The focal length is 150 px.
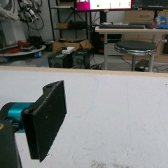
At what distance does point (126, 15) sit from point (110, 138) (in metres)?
2.495

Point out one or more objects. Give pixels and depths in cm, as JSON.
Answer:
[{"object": "stool", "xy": [136, 47], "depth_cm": 105.3}]

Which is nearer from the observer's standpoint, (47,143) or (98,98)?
(47,143)

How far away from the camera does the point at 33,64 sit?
2626 mm

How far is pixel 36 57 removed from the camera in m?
3.015

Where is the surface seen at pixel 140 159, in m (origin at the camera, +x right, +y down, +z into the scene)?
(0.072, 0.098, 0.187)

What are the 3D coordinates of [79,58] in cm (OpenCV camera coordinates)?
(-4.8, -30.0, 181.2)

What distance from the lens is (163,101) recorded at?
29.7 cm

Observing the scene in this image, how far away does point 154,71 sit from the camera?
6.891 ft

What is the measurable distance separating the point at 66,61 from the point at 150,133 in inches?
61.91

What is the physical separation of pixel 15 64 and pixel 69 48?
1181mm

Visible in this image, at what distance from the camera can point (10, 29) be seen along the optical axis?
9.347ft

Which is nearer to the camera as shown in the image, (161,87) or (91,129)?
(91,129)

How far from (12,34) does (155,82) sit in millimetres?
3035

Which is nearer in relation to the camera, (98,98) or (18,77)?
(98,98)

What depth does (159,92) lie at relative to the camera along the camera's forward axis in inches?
13.00

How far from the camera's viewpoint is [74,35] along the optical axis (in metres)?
3.323

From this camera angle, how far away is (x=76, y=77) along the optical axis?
1.407 ft
